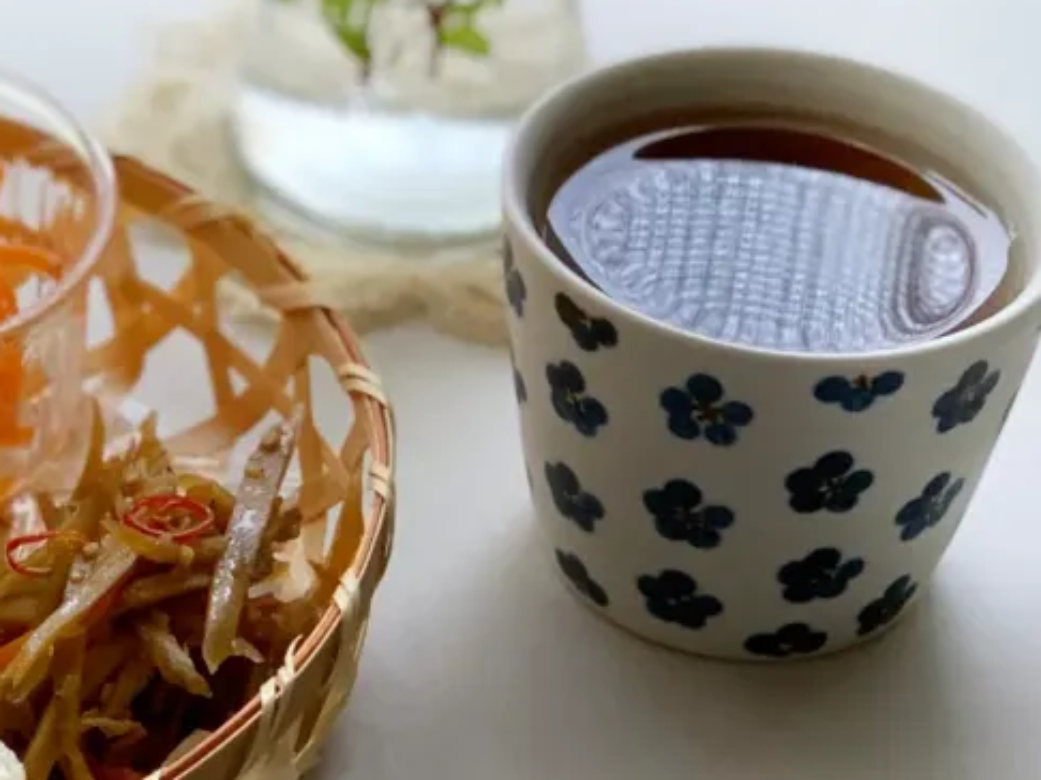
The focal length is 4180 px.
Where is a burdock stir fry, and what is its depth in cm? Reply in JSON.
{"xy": [131, 618], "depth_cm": 59.1}
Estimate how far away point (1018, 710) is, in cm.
61.2
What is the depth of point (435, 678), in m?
0.62
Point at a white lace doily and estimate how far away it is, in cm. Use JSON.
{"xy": [335, 264], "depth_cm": 69.2}
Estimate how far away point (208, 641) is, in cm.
58.1
